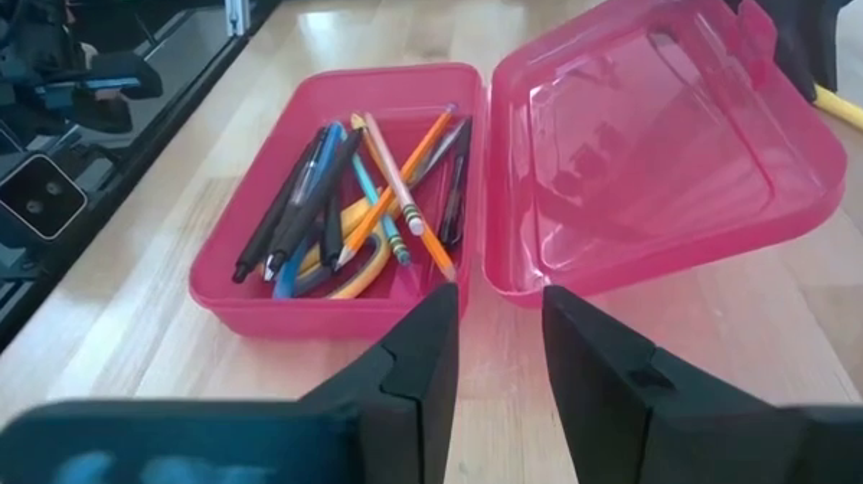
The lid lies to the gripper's right.
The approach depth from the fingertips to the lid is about 4.8 inches.
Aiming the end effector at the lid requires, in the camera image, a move up.
